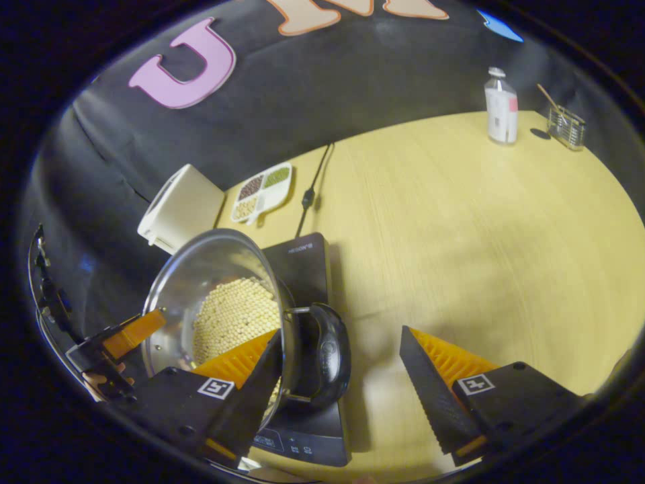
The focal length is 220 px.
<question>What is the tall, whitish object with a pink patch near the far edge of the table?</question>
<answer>It is a bottle.</answer>
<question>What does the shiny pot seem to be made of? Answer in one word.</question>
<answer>Metal</answer>
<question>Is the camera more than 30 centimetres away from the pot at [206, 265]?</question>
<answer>no</answer>
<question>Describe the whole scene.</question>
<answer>A fisheye view shows a light wooden table against a dark backdrop with large colourful letters on it. Black and orange gripper fingers reach in from the bottom, near a pot of pale, round, bean-like pieces beside a black cooktop. Farther back are a white boxy item, a divided tray of beans or grains, a bottle and a small wire holder.</answer>
